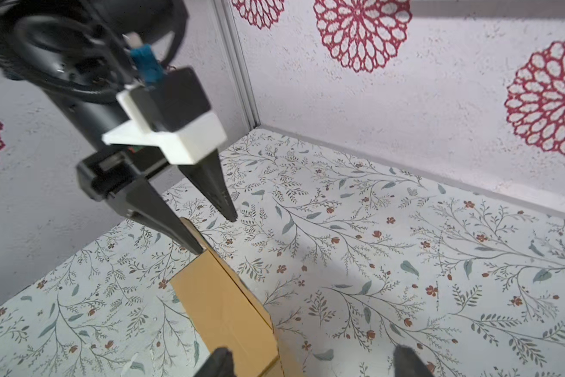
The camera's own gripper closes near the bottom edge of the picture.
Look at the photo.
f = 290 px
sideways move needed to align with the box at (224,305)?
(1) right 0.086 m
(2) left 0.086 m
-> (2) left 0.086 m
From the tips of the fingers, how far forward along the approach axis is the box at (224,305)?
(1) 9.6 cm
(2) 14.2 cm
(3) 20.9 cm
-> (2) 14.2 cm
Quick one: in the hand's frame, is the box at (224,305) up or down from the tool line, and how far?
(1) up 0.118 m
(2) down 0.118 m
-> (2) down 0.118 m
